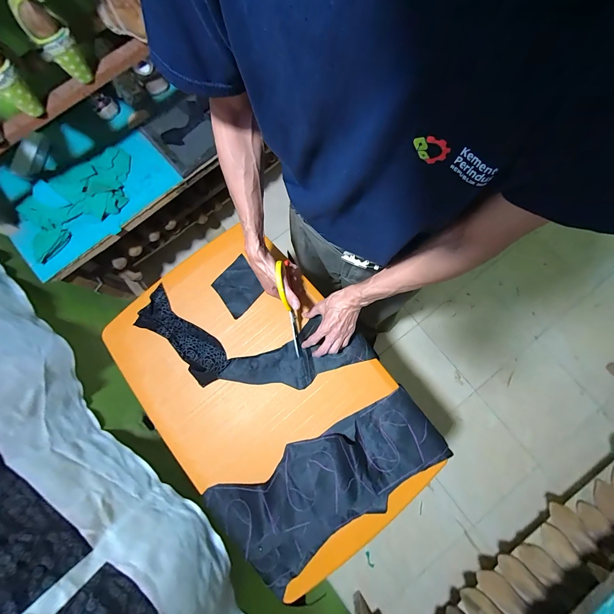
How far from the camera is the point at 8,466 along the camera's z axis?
0.490m

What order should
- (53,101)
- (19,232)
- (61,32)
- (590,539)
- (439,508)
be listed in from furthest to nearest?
(439,508) → (590,539) → (19,232) → (53,101) → (61,32)

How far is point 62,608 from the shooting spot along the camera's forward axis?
0.378 metres

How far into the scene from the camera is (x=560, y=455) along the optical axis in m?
1.322

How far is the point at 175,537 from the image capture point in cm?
57.8

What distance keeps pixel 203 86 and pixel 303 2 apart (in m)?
0.206

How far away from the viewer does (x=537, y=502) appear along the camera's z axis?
127.2 cm

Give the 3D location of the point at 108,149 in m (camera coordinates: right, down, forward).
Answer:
(-0.651, -0.518, 0.905)

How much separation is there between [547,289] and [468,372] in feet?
1.985

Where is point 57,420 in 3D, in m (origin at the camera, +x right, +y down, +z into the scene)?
(-0.569, 0.260, 0.628)

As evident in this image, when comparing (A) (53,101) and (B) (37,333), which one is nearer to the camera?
(A) (53,101)

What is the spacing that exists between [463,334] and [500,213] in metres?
1.285

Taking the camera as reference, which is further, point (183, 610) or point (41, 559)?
point (183, 610)

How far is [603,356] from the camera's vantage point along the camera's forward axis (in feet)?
4.628

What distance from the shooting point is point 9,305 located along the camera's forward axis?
71.1 centimetres

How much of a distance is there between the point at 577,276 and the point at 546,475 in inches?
39.08

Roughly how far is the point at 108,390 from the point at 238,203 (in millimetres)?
748

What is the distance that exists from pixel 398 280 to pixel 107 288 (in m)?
1.123

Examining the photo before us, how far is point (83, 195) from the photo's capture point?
83.8 centimetres

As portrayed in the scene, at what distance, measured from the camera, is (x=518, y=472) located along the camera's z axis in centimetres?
131.1

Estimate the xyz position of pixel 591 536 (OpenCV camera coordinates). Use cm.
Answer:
(103.5, 83.5, 100.3)

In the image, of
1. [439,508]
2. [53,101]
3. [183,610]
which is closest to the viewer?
[183,610]
